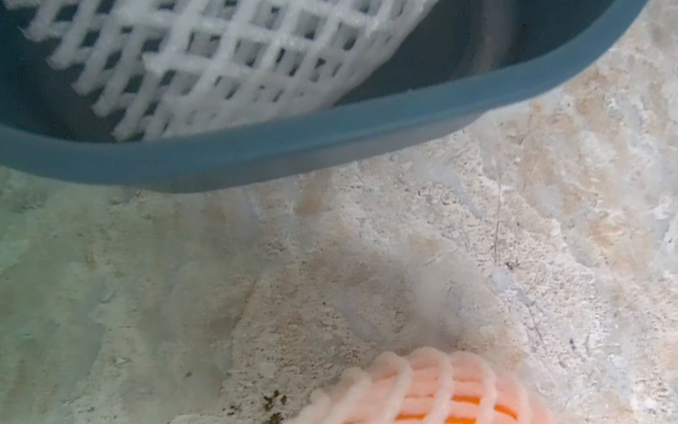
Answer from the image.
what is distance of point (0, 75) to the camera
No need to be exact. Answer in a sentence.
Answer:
The depth at point (0, 75) is 14 centimetres.
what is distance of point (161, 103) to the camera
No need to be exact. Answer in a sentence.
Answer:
The depth at point (161, 103) is 14 centimetres.
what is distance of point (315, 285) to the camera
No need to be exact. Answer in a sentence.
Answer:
The depth at point (315, 285) is 15 centimetres.
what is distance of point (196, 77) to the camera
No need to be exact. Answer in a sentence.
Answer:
The depth at point (196, 77) is 13 centimetres.
